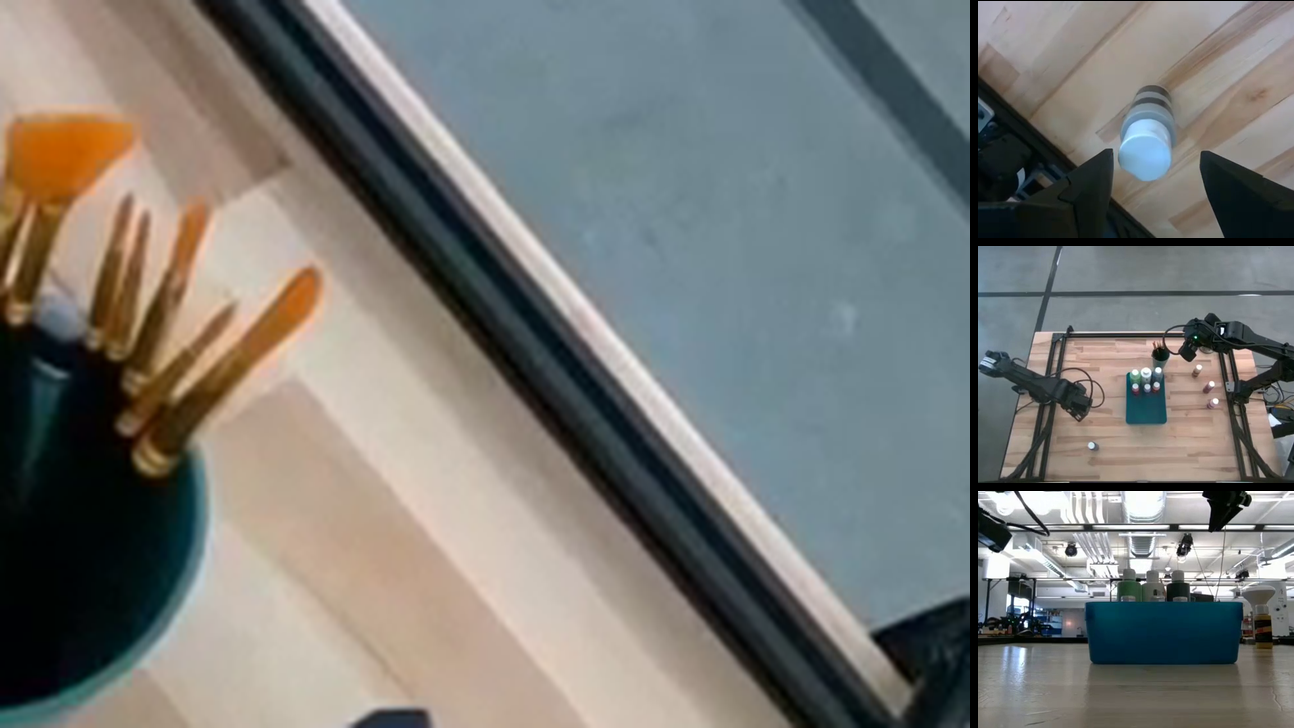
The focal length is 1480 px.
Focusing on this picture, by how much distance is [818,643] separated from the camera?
1.455ft

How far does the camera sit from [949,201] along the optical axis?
1714 mm

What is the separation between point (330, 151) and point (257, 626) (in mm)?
151

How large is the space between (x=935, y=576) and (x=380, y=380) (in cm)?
118.2

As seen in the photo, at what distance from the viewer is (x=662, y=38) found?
1672 mm

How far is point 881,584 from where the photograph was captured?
1473mm

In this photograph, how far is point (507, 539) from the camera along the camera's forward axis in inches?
17.36

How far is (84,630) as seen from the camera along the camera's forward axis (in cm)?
32.9

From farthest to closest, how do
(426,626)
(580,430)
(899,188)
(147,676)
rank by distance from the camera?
1. (899,188)
2. (580,430)
3. (426,626)
4. (147,676)

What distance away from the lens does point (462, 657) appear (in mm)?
422

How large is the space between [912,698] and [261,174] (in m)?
0.254

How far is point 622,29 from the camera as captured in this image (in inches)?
65.32

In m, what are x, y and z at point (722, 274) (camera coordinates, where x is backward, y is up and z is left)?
(-1.568, 0.092, -0.252)

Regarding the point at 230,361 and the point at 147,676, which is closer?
the point at 230,361

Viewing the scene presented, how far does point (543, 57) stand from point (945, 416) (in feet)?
1.893

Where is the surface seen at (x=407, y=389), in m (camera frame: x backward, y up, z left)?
(-0.451, -0.008, 0.022)

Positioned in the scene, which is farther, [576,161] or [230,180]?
[576,161]

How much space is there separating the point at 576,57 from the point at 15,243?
1.383 metres

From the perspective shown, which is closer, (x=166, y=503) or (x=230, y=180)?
(x=166, y=503)

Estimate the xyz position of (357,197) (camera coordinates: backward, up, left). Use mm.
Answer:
(-472, 50, 38)

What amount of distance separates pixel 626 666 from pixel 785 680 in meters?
0.050

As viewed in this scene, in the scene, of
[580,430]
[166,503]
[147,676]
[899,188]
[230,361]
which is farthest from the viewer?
[899,188]

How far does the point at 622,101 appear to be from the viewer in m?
1.617
